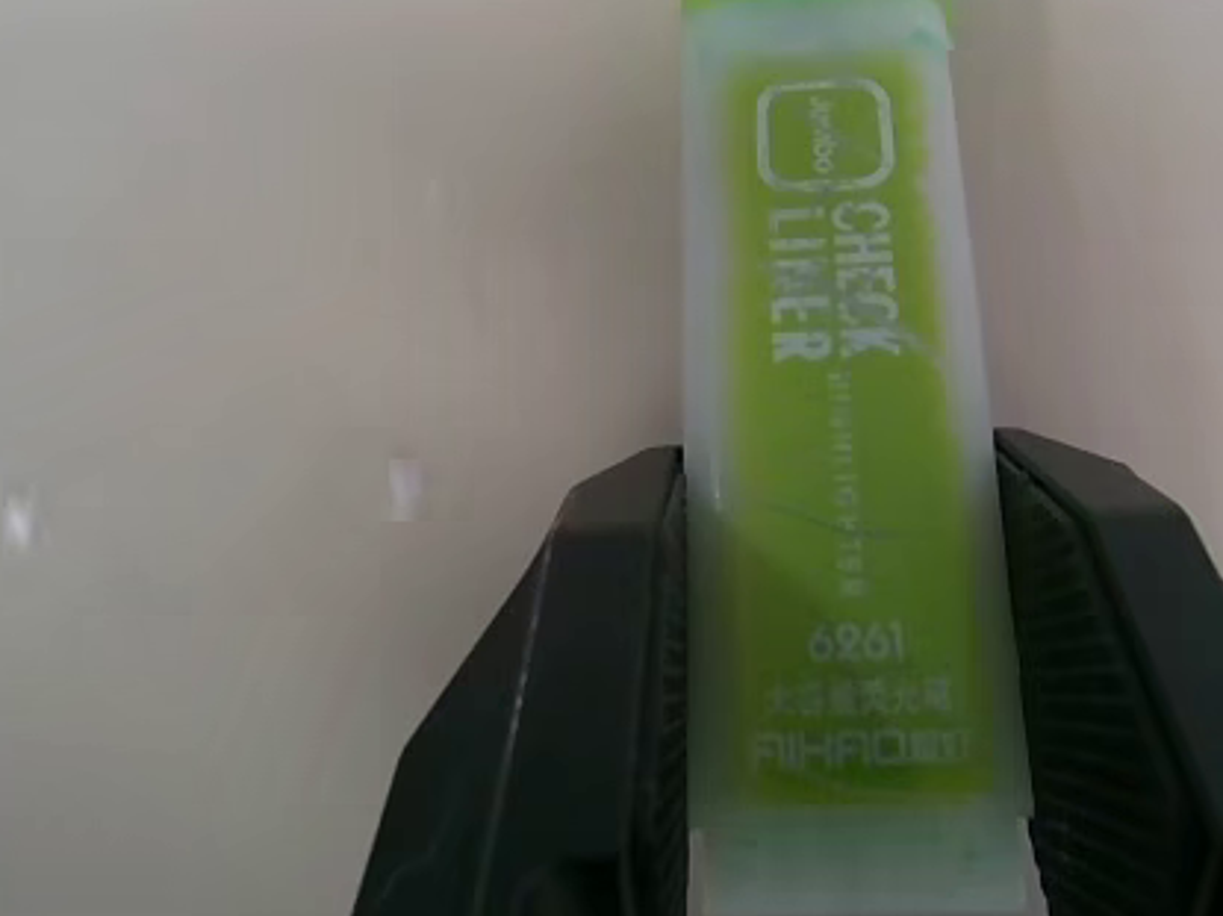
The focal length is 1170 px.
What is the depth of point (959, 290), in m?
0.090
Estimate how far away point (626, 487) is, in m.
0.085
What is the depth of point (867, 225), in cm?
9.1
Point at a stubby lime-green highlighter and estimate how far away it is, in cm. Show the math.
Position in the image: (832, 351)
Edge pixels: (688, 326), (980, 323)
Size in pixels = √((980 − 688)² + (326 − 323)²) = 292 px
Actual size ≈ 2.2 cm
Distance = focal length × actual size / size in pixels = 1170 × 2.2 / 292 = 8.8 cm
